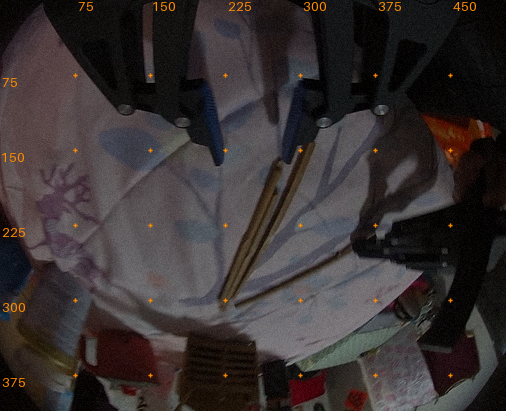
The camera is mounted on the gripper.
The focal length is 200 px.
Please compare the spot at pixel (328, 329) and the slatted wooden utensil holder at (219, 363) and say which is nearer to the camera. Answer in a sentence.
The slatted wooden utensil holder at (219, 363) is in front.
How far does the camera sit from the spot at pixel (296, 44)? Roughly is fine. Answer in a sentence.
That's 10 cm.
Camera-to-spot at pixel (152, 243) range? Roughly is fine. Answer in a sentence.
I'd say 19 cm.
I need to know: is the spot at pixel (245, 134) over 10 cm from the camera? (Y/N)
Y
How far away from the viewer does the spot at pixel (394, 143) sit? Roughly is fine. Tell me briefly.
About 14 cm from the camera.
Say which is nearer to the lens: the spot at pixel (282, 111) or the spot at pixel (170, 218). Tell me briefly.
The spot at pixel (282, 111).
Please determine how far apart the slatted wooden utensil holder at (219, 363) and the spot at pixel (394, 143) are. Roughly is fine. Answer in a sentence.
My estimate is 42 cm.
